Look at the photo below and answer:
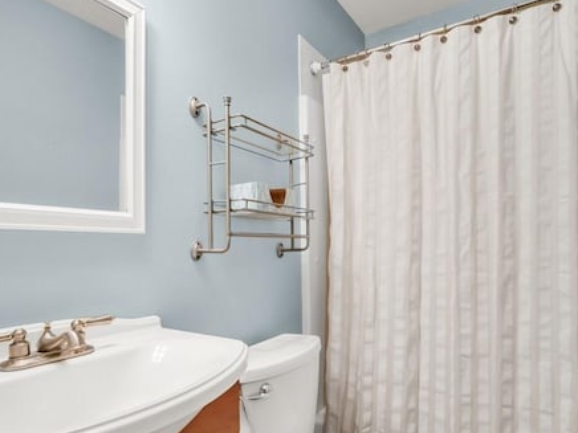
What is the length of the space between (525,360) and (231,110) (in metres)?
1.36

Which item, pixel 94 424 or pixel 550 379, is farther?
pixel 550 379

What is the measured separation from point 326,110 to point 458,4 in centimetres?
103

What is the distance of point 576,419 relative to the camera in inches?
51.1

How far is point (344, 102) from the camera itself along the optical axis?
1838 mm

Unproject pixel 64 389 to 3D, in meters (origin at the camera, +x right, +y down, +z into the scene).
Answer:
(-0.42, 0.33, 0.69)

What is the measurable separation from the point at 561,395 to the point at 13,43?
6.12 feet

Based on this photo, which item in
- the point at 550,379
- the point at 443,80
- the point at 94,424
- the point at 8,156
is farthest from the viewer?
the point at 443,80

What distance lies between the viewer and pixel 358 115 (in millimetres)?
1796

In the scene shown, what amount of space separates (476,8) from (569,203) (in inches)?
52.7

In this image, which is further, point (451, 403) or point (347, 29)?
point (347, 29)

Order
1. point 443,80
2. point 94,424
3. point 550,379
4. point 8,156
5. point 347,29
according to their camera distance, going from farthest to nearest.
1. point 347,29
2. point 443,80
3. point 550,379
4. point 8,156
5. point 94,424

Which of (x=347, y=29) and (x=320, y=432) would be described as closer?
(x=320, y=432)

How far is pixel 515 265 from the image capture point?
146 centimetres

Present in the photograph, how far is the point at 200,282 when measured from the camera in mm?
1188

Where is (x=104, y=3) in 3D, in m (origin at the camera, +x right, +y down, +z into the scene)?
(-0.46, -0.52, 0.96)

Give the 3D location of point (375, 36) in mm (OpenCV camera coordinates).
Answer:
(520, -1087, 2473)

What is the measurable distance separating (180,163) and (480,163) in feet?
3.70

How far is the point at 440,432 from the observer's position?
1494 mm

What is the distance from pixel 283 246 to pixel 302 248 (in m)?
0.11

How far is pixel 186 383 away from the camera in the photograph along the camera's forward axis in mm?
585

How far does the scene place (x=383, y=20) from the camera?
2.34m

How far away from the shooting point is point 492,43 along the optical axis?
1530mm
